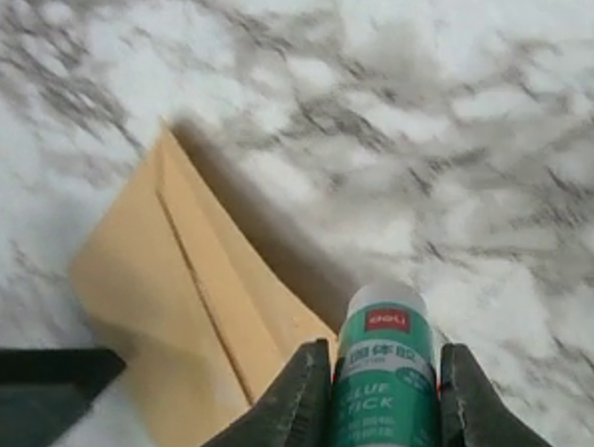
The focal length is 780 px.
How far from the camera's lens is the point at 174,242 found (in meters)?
0.327

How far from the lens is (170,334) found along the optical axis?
1.127ft

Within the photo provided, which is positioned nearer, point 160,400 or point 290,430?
point 290,430

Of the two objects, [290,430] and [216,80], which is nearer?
[290,430]

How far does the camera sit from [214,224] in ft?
1.006

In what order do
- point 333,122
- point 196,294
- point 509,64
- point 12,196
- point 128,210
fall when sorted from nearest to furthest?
point 509,64 < point 333,122 < point 196,294 < point 128,210 < point 12,196

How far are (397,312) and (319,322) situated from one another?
0.414ft

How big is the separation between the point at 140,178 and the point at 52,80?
0.073m

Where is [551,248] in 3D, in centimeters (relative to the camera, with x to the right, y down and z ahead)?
(6.8, 0.7, 20.3)

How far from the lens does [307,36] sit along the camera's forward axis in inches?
9.99

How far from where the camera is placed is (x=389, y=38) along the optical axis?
0.230 meters

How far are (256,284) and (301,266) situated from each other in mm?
26

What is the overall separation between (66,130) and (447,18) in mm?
215

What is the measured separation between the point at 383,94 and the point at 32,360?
203 millimetres

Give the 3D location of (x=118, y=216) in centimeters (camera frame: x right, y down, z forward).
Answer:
(-7.6, -0.3, 35.4)

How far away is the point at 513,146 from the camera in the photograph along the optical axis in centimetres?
20.6

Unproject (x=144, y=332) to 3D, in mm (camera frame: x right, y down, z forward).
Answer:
(-66, 48, 358)

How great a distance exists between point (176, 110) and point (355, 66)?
94 millimetres

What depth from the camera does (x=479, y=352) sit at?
0.746 ft

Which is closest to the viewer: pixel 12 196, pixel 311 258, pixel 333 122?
pixel 333 122

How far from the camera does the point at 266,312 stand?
0.294m

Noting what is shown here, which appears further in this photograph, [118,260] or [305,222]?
[118,260]

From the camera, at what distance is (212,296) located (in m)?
0.316
